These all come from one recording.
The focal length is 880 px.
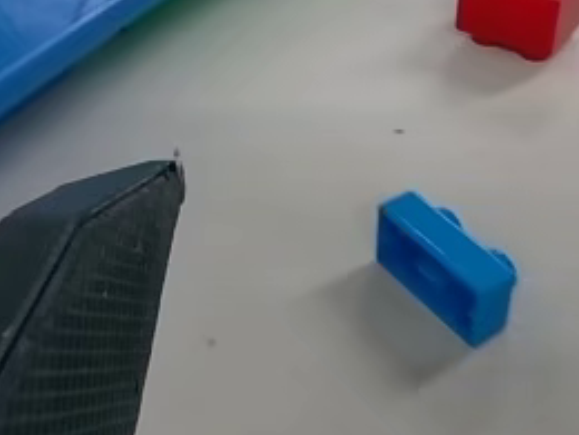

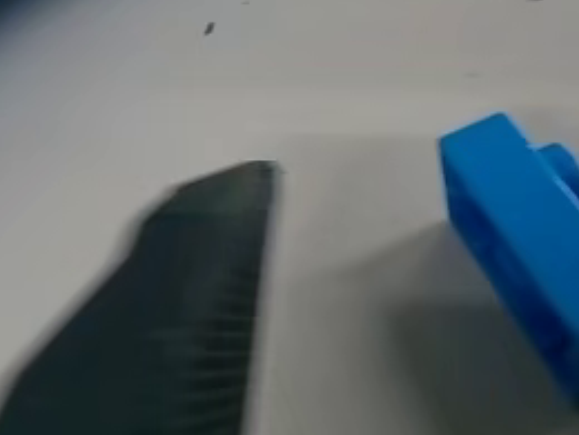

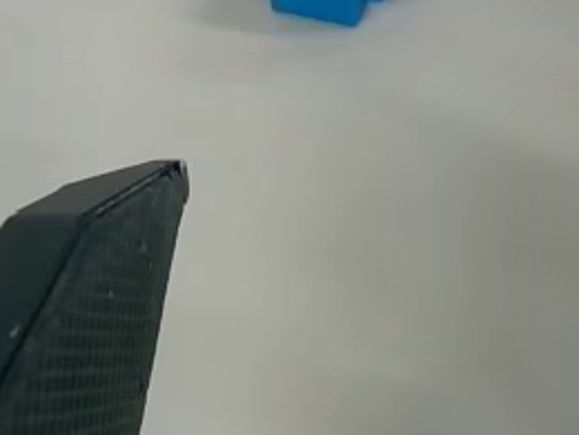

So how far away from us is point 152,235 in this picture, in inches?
3.7
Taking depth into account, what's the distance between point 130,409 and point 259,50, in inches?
4.1
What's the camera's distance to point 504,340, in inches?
5.2
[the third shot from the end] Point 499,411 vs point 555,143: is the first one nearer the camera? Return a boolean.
true
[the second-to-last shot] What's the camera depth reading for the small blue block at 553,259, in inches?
3.6
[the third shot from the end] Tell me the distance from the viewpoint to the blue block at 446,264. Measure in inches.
6.7
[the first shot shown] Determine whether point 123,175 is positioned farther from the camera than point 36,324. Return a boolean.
true
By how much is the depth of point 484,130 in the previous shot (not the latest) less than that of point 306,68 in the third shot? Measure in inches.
2.7
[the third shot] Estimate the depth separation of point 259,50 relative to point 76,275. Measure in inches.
4.1
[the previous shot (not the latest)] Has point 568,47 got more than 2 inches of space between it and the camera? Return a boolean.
true
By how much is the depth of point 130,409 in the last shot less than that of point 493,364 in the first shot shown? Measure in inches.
3.1
